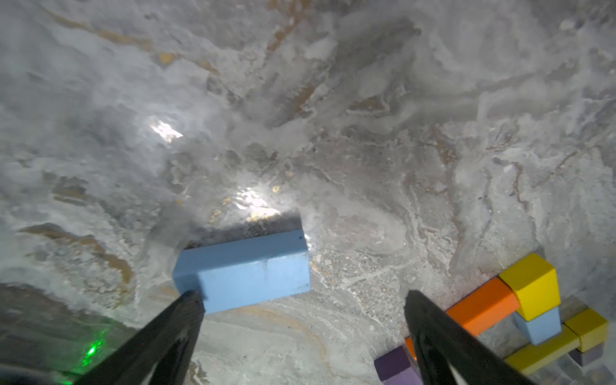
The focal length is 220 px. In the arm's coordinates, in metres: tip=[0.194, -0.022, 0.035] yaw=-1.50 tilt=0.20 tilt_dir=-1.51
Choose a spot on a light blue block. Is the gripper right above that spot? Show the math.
Light blue block: pixel (247, 271)
Where the gripper would land: (297, 275)
Gap right in the image ≈ -0.024 m
Gap up in the image ≈ 0.008 m
Image right, in the arm's axes = (cos(yaw), sin(yaw)) = (cos(-1.50), sin(-1.50)) = (0.071, -0.997)
Image up, in the arm's axes = (-sin(yaw), cos(yaw)) = (0.997, 0.071)
Move = gap right × image right + gap up × image up = -0.024 × (0.071, -0.997) + 0.008 × (0.997, 0.071) = (0.006, 0.024) m
Goal = tip + move = (0.194, -0.022) + (0.006, 0.024) = (0.200, 0.002) m
Length of the move = √(0.006² + 0.024²) = 0.025 m
Lined up (within 0.02 m)? 0.025 ≥ 0.02, so no
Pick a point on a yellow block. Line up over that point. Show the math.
Yellow block: pixel (529, 277)
Where the gripper would land: (297, 275)
Gap right in the image ≈ 0.173 m
Gap up in the image ≈ -0.043 m
Image right, in the arm's axes = (cos(yaw), sin(yaw)) = (cos(-1.50), sin(-1.50)) = (0.071, -0.997)
Image up, in the arm's axes = (-sin(yaw), cos(yaw)) = (0.997, 0.071)
Move = gap right × image right + gap up × image up = 0.173 × (0.071, -0.997) + (-0.043) × (0.997, 0.071) = (-0.031, -0.176) m
Goal = tip + move = (0.194, -0.022) + (-0.031, -0.176) = (0.163, -0.198) m
Length of the move = √((-0.031)² + (-0.176)²) = 0.179 m
Lined up before the move (within 0.02 m)? 0.179 ≥ 0.02, so no
